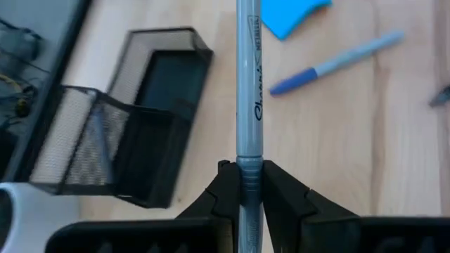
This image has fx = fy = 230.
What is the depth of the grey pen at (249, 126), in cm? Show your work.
True size ~ 1.1 cm
Edges: (236, 126), (261, 126)
Size in the image = 261 - 236 = 25 px
Depth = focal length * true size / size in the image = 230 * 1.1 / 25 = 10.1 cm
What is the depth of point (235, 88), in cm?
27.9
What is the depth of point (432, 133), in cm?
19.4
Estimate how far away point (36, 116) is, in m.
0.39
